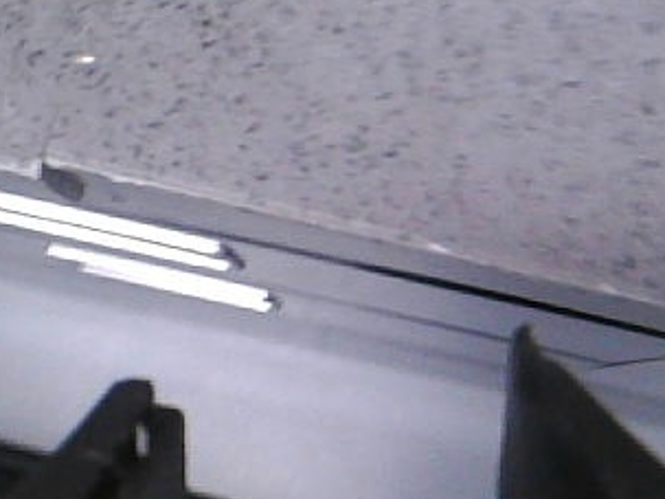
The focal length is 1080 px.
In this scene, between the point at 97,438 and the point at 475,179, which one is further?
the point at 475,179

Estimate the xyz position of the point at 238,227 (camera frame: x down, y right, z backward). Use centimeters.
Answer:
(-0.6, -2.4, -27.2)

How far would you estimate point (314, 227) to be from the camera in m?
0.252

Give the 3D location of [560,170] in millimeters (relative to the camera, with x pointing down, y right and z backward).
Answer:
(-18, 53, -250)

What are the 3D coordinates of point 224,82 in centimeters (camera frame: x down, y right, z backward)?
(-4.0, -2.6, -25.6)

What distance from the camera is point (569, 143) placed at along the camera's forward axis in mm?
251

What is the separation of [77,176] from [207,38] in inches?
1.80

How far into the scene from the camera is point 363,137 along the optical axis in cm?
25.3

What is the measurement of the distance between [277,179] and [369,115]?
0.087ft

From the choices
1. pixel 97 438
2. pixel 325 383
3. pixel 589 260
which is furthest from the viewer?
pixel 325 383

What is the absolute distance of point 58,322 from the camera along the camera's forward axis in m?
1.239

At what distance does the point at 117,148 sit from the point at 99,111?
1.0 centimetres

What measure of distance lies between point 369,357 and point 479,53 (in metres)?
0.991

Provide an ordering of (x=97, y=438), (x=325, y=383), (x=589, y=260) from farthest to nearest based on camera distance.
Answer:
(x=325, y=383) > (x=589, y=260) > (x=97, y=438)

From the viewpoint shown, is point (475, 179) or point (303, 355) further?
point (303, 355)

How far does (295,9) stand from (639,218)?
9.4 centimetres

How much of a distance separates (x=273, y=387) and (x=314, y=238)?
0.981 m

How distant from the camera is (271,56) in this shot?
257 millimetres

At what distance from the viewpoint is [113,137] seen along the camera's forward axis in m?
0.255

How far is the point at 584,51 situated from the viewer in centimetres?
25.4

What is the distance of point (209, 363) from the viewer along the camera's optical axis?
1.232 meters

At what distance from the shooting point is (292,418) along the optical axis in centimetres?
122.7
